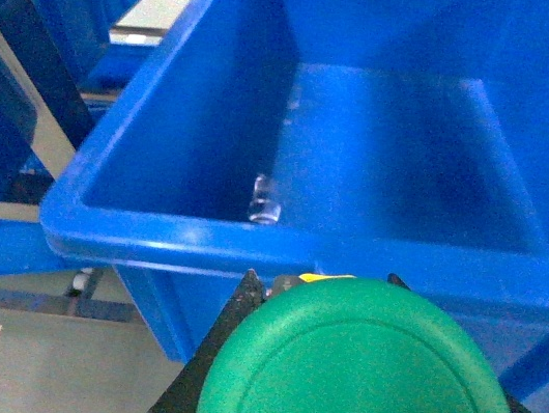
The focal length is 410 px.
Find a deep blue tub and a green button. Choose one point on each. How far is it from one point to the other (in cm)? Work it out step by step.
Deep blue tub: at (182, 235), depth ≈ 16.1 cm
Green button: at (352, 363), depth ≈ 6.1 cm
Difference in the image plane ≈ 5.0 cm
Depth difference = 16.1 − 6.1 = 10.0 cm
Total distance = √(difference in the image plane² + depth difference²) = √(5.0² + 10.0²) = 11.2 cm
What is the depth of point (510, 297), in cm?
14.5
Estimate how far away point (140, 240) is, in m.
0.160
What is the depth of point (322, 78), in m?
0.580
